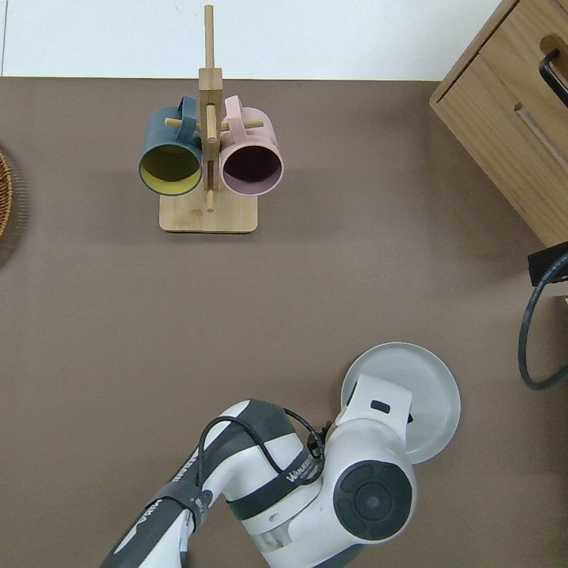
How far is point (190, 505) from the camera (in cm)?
47.1
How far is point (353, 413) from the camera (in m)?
0.618
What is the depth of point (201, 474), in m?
0.492
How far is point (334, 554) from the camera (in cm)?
51.0
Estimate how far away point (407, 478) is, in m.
0.484
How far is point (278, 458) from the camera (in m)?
0.530
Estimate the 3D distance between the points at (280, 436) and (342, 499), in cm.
9.0
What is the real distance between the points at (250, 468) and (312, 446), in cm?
22.8
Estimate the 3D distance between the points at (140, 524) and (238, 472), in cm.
10.5
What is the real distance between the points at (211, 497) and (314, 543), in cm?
10.7
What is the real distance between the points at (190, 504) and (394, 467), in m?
0.181
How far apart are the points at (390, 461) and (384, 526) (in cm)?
5.4
